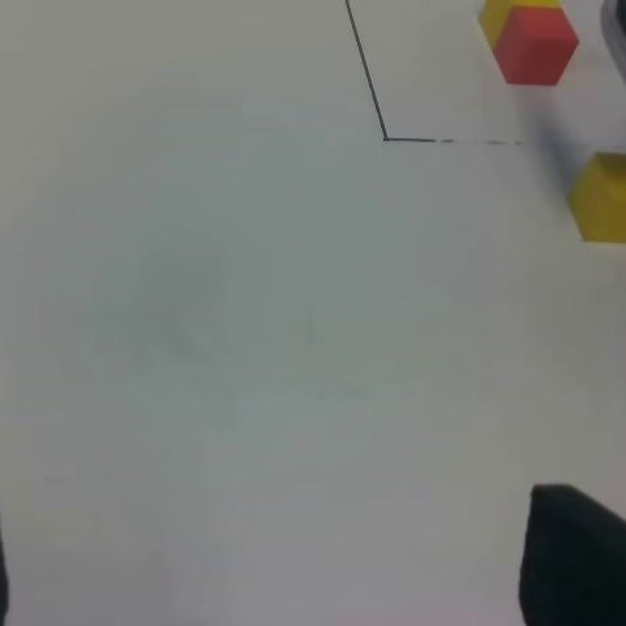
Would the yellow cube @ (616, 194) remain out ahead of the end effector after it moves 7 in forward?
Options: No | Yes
Yes
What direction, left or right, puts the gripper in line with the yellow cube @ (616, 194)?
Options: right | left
right
